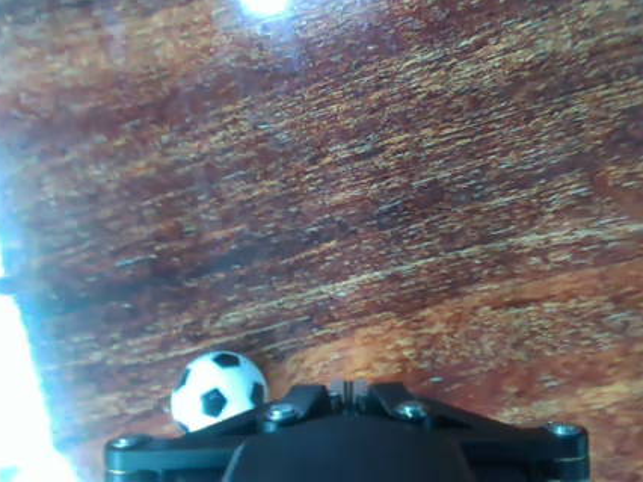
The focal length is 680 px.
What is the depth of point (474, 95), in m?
0.28
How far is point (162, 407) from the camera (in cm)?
29.3
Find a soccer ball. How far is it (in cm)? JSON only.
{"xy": [222, 386], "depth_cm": 25.6}
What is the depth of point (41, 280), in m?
0.30
